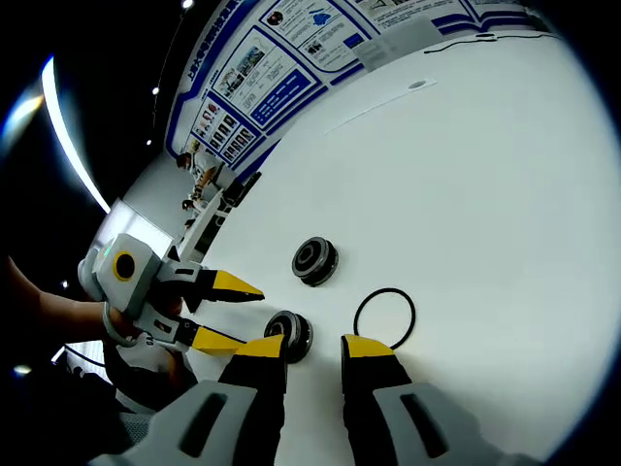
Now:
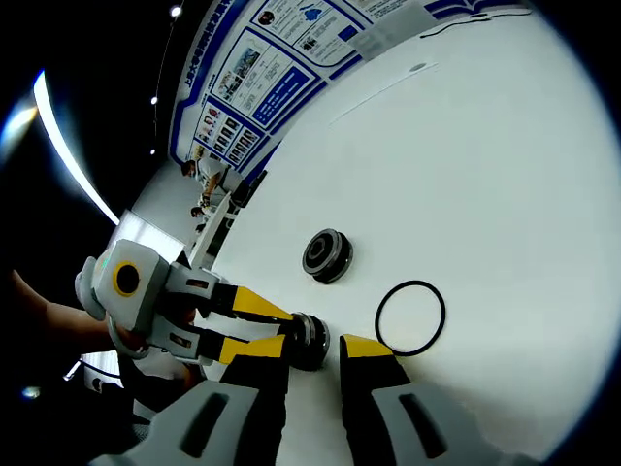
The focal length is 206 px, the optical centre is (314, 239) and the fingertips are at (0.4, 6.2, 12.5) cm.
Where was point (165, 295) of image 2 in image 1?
[156, 284]
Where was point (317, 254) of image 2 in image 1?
[306, 259]
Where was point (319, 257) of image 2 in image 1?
[308, 262]
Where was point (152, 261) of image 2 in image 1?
[146, 255]
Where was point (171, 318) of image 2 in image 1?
[158, 308]
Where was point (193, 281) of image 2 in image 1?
[182, 270]
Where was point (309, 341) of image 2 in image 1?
[296, 338]
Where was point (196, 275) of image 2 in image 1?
[185, 265]
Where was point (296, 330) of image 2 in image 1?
[285, 326]
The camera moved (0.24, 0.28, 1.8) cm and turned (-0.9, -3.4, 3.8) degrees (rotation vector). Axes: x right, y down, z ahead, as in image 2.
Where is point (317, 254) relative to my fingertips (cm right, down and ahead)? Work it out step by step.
Same point in image 1: (306, 259)
Lens distortion: small
Corrected for the turn = (306, 259) rotated by (0.9, 3.4, -3.8) degrees = (319, 256)
Parallax in x = 319 - 317 = 2 px, too small to triangulate
Depth by eye ≈ 15.8 cm
Right of the camera = (x - centre x) * depth / focal length = (317 - 314) * 15.8 / 206 = 0.2 cm
Down from the camera = (y - centre y) * depth / focal length = (254 - 239) * 15.8 / 206 = 1.2 cm
Offset = (right, down, depth) - fingertips = (0.2, 1.2, 15.8) - (0.4, 6.2, 12.5) = (-0.2, -5.0, 3.3) cm
Is that point where the fingertips would close? no
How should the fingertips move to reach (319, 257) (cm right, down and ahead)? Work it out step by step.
Same point in image 1: (308, 262)
Lens distortion: small
Corrected for the turn = (308, 262) rotated by (0.9, 3.4, -3.8) degrees = (322, 259)
Parallax in x = 322 - 319 = 3 px, too small to triangulate
Depth by eye ≈ 15.6 cm
Right of the camera = (x - centre x) * depth / focal length = (319 - 314) * 15.6 / 206 = 0.4 cm
Down from the camera = (y - centre y) * depth / focal length = (257 - 239) * 15.6 / 206 = 1.4 cm
Offset = (right, down, depth) - fingertips = (0.4, 1.4, 15.6) - (0.4, 6.2, 12.5) = (0.0, -4.8, 3.1) cm
Is that point where the fingertips would close? no
